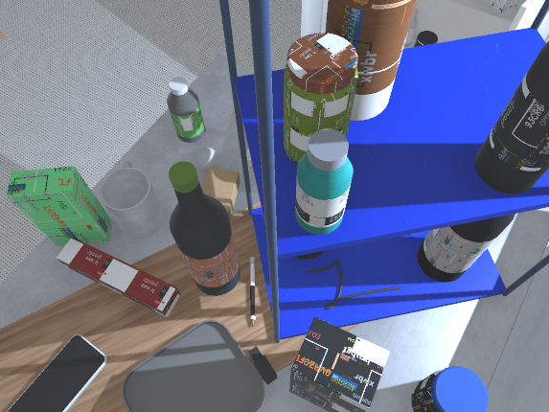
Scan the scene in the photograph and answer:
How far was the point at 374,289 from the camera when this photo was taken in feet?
2.441

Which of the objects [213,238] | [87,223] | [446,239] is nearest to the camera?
[213,238]

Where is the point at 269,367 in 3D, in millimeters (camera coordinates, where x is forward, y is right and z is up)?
(685, -7, -232)

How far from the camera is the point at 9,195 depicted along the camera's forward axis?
25.70 inches

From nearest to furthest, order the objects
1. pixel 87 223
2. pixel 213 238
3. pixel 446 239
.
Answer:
pixel 213 238 < pixel 446 239 < pixel 87 223

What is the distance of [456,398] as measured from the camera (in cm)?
57.6

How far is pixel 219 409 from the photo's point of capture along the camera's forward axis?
0.671 metres

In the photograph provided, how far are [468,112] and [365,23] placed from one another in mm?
180

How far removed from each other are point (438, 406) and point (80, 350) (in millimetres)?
506

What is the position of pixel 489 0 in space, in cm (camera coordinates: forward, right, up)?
(152.1, 68.1, 65.2)

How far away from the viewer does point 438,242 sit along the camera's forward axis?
67.4 cm

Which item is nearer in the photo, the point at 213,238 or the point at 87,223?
the point at 213,238

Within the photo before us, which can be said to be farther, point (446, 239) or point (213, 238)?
point (446, 239)

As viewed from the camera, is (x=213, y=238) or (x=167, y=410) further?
(x=167, y=410)

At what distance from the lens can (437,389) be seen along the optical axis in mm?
581

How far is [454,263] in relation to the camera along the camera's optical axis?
0.681 metres

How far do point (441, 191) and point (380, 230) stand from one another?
75 mm

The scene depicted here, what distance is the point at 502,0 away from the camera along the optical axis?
1475mm

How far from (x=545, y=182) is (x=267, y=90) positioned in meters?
0.352

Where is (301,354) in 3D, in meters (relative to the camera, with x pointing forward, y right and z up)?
(0.538, 0.030, -0.168)

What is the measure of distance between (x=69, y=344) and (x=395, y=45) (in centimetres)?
61.6

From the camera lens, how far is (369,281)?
751mm

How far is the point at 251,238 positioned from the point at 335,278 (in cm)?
15.6
